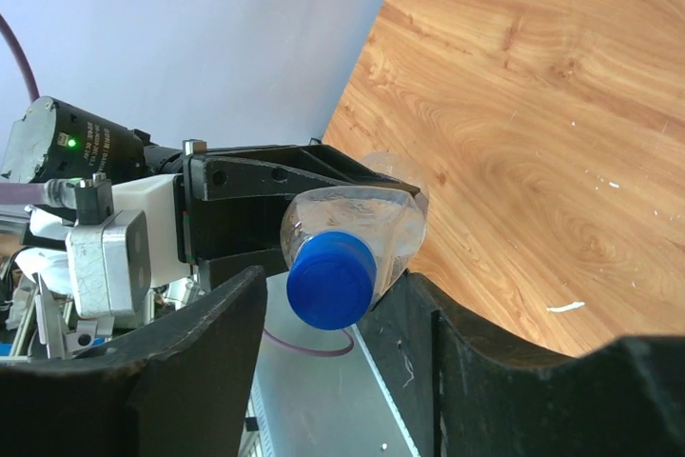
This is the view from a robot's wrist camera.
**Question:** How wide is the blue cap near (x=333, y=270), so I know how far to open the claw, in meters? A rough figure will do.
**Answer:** Best guess: 0.03 m.

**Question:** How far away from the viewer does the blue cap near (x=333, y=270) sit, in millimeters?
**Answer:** Around 134 mm.

